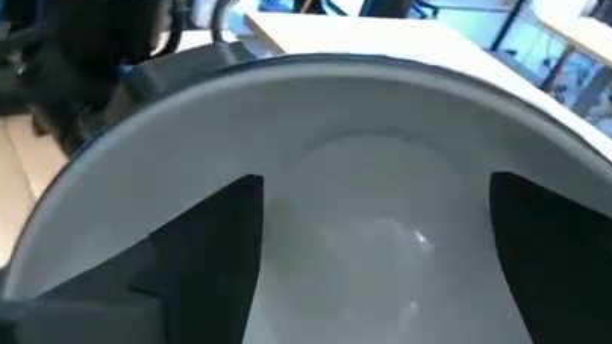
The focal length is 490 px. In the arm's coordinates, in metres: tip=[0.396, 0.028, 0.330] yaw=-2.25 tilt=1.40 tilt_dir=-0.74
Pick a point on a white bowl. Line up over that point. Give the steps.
White bowl: pixel (370, 191)
Spot straight below the gripper: (346, 263)
Gap right in the picture: about -0.001 m
Gap up in the picture: about 0.007 m
Picture right, in the arm's axes = (cos(yaw), sin(yaw)) = (cos(-2.25), sin(-2.25)) = (-0.628, -0.778)
Picture up, in the arm's axes = (-sin(yaw), cos(yaw)) = (0.778, -0.628)
Move = gap right * picture right + gap up * picture up = -0.001 * (-0.628, -0.778) + 0.007 * (0.778, -0.628) = (0.006, -0.004) m
Goal = tip + move = (0.396, 0.028) + (0.006, -0.004) = (0.402, 0.024) m
Distance to move = sqrt(0.006^2 + (-0.004)^2) = 0.007 m
Already lined up (within 0.02 m)? 0.007 < 0.02, so yes
